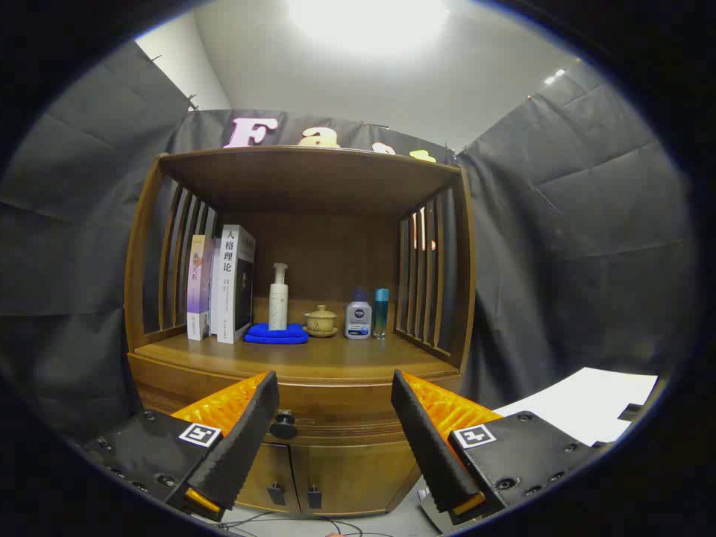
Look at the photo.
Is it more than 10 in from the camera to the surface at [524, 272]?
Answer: yes
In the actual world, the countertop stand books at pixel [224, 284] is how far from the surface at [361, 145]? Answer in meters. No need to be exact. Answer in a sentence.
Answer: A straight line from the countertop stand books at pixel [224, 284] to the surface at [361, 145] would be 1.46 m long.
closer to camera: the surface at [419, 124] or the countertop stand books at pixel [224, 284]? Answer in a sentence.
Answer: Out of the surface at [419, 124] and the countertop stand books at pixel [224, 284], closest to the camera is the countertop stand books at pixel [224, 284].
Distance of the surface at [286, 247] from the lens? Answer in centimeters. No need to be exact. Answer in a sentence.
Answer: Looking through the camera, the surface at [286, 247] is about 55 cm away.
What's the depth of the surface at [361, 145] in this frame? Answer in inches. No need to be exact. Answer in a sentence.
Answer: In camera coordinates, the surface at [361, 145] has a depth of 56 in.
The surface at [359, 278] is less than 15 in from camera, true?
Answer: no
